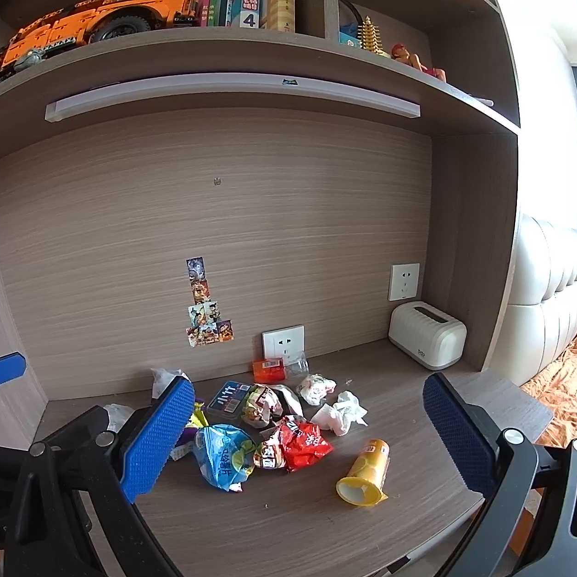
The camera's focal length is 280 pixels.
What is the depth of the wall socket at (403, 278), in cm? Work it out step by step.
Actual span ≈ 8.6 cm
Edge pixels: (402, 300), (405, 264)
Span in the image = √((405 - 402)² + (300 - 264)²) = 36 px
Distance from the camera = focal length × actual span / span in the image = 280 × 8.6 / 36 = 66.9 cm
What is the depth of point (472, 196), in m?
0.483
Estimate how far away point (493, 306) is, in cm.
48.4
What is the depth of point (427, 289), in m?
0.660
